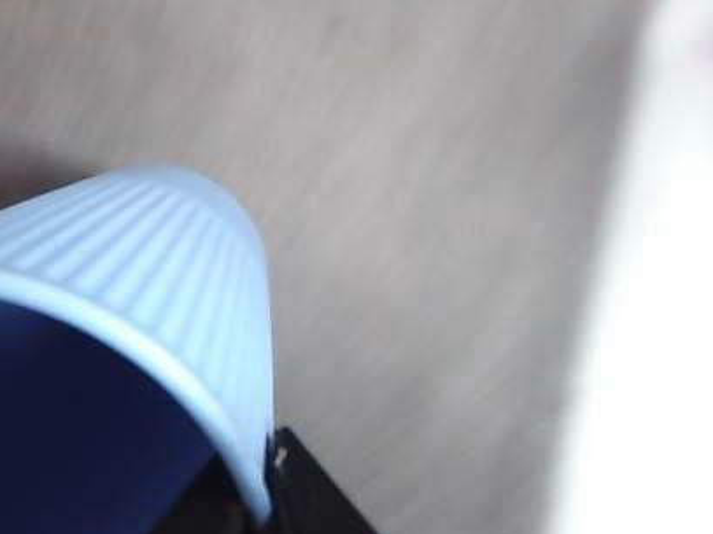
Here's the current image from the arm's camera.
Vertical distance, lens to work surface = 26.1 centimetres.
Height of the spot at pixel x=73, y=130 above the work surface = 0.0 centimetres.
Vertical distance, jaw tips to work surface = 13.8 centimetres.
